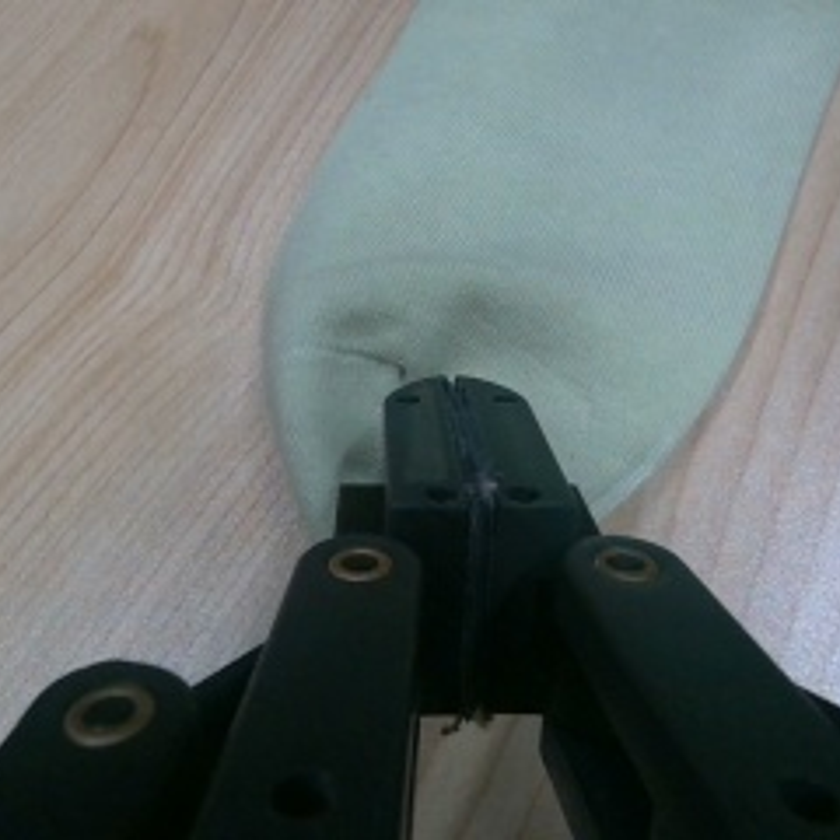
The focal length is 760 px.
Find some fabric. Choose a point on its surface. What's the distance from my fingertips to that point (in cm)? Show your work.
Where the fingertips would meet: pixel (443, 471), depth: about 11.4 cm
Fabric: pixel (565, 194), depth: about 11.5 cm
Ahead = object depth - fingertip depth = 11.5 - 11.4 = 0.1 cm
Right of the fingertips: about 1.9 cm
Down from the fingertips: about -4.2 cm
Total distance = sqrt(ahead^2 + right^2 + down^2) = sqrt(0.1^2 + 1.9^2 + (-4.2)^2) = 4.6 cm
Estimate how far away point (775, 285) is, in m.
0.121
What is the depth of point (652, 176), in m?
0.125
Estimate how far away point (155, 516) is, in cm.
11.7
